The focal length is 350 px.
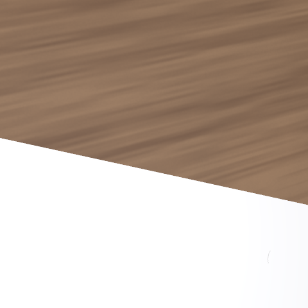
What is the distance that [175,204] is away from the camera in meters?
0.155

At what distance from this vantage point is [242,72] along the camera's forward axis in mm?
161

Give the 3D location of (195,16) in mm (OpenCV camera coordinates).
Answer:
(19, -61, 157)

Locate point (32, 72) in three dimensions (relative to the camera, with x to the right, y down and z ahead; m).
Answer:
(-0.048, -0.033, 0.146)

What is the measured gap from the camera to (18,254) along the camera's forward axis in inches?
5.67

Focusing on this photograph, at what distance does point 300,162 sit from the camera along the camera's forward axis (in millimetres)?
166

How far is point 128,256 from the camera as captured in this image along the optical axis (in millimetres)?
152

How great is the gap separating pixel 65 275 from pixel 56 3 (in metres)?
0.110

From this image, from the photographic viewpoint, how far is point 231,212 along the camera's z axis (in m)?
0.160

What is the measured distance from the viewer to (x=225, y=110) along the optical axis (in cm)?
16.0

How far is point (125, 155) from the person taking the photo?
15.2 centimetres

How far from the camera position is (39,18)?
0.146m

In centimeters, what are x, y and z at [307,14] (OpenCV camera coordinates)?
(7.5, -6.8, 16.7)
